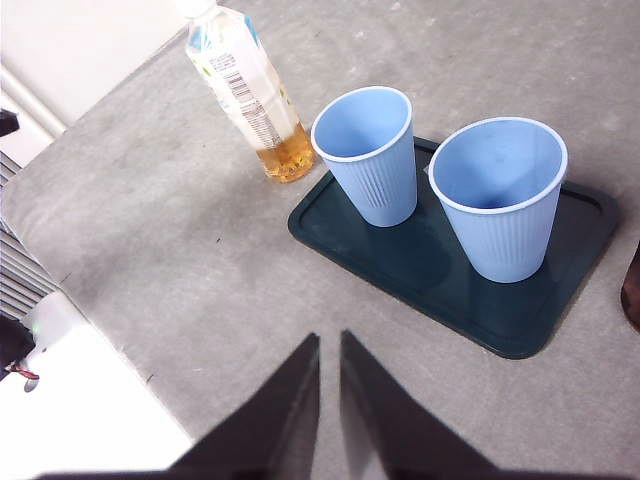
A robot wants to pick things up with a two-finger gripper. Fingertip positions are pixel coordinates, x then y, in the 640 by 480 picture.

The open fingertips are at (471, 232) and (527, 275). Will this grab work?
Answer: No

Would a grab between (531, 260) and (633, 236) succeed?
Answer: No

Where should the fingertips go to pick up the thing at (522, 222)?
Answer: [[434, 226], [577, 198]]

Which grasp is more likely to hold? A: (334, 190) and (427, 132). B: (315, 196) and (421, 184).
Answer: A

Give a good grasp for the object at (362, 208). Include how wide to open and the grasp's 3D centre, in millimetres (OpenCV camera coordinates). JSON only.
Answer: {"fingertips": [[320, 171], [424, 141]], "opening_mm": 90, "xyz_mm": [36, -68, 374]}

